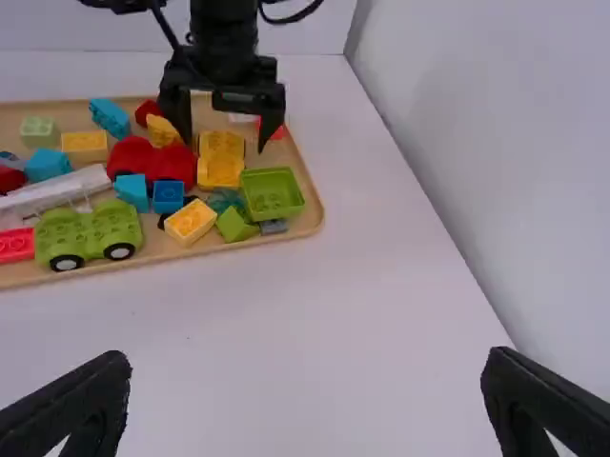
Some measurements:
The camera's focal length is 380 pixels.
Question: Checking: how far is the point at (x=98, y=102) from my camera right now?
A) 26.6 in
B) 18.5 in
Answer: B

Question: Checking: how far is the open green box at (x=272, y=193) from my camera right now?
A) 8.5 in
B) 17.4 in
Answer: B

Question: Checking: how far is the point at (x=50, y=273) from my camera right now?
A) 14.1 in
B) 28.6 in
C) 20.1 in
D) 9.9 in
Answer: A

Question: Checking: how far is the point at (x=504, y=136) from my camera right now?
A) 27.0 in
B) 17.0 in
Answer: B

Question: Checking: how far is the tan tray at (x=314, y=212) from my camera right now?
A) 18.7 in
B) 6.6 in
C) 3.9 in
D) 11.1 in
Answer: A

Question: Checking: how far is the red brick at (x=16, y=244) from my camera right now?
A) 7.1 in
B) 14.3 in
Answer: B

